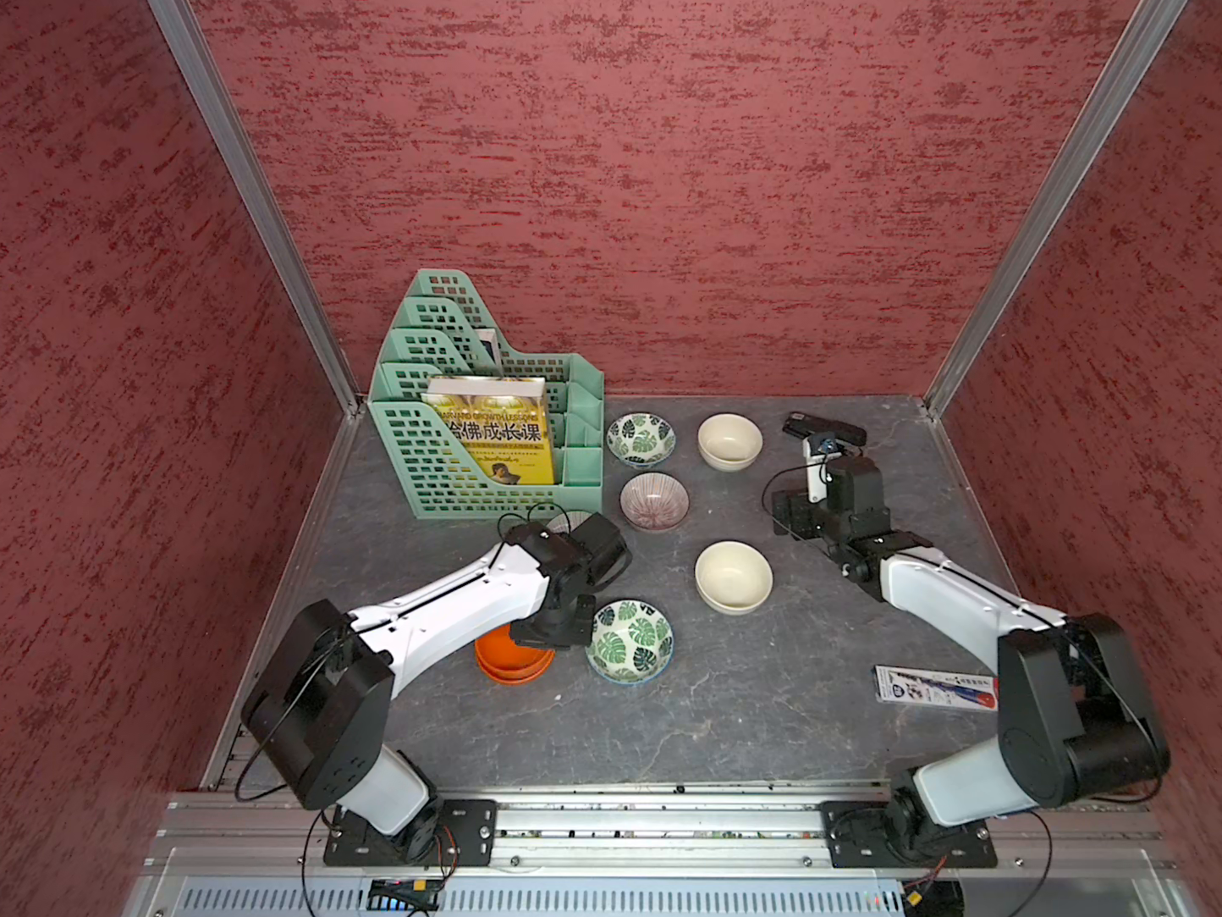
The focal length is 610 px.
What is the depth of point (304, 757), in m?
0.437
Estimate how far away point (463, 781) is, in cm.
79.3
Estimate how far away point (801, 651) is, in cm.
91.1
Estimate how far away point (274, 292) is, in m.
1.003
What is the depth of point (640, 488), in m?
1.045
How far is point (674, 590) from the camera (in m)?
0.972
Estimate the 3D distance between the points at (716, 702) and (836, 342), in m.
0.700
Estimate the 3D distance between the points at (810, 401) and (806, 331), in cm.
15.5
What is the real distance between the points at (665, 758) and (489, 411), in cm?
53.1
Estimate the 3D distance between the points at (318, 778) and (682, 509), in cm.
68.1
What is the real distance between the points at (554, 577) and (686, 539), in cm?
47.0
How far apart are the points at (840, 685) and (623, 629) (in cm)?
32.2
